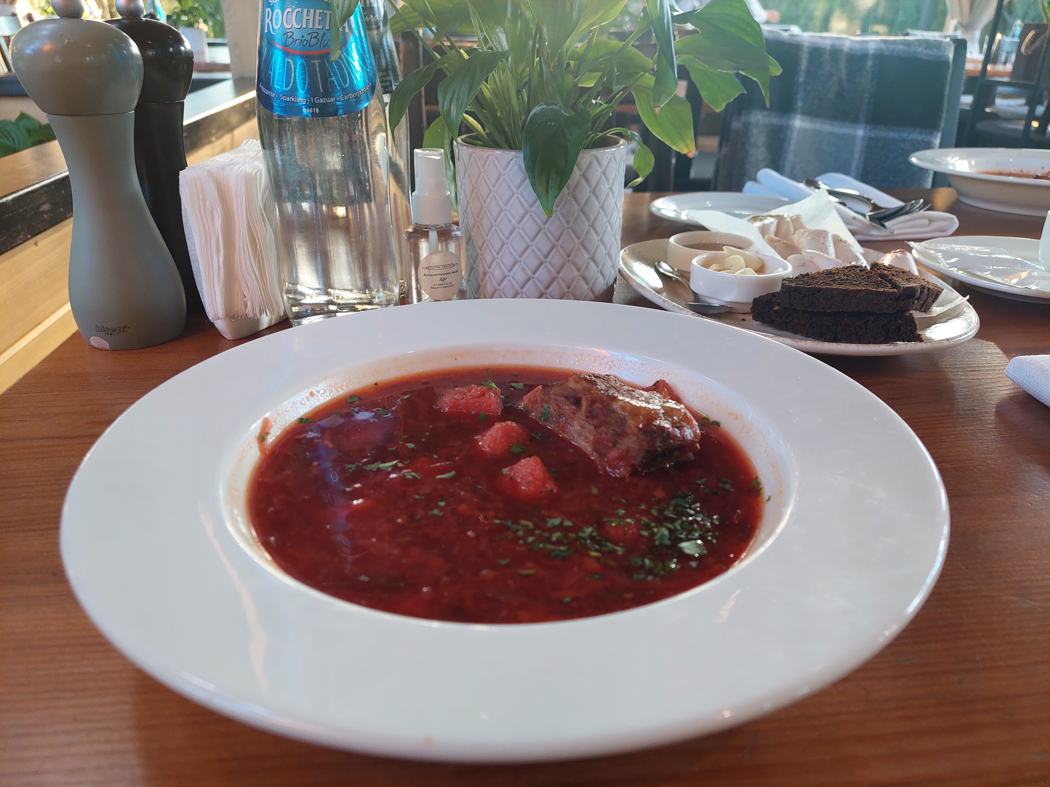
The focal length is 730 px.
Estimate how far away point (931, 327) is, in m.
0.512
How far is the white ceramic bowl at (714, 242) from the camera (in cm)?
54.0
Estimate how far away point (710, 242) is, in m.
0.525
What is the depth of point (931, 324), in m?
0.512
